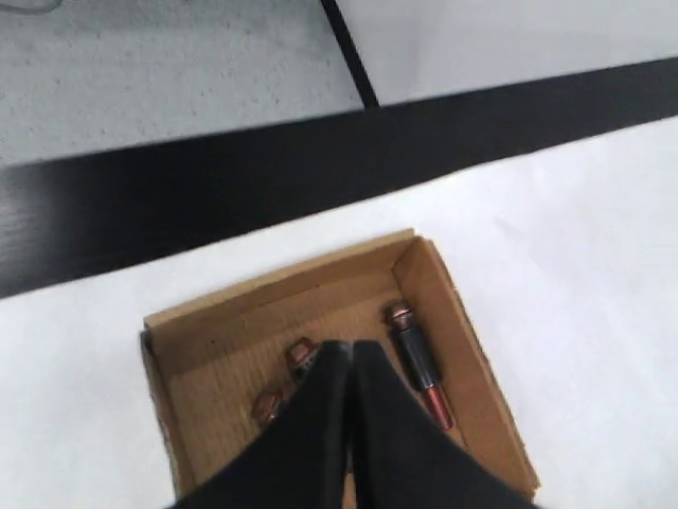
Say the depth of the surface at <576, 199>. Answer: The camera is 40.8 cm from the surface at <576, 199>.
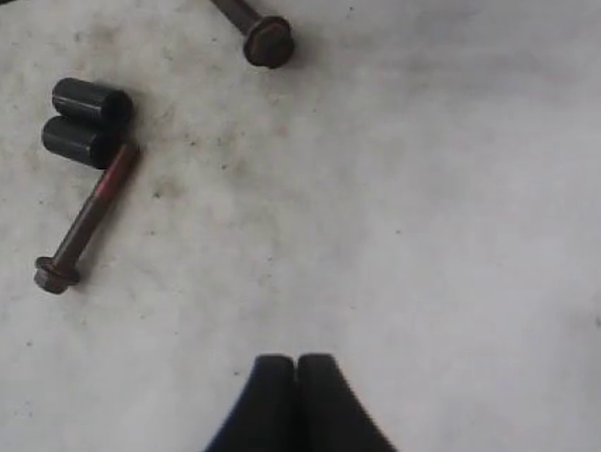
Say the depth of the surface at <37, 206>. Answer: The camera is 33.5 cm from the surface at <37, 206>.
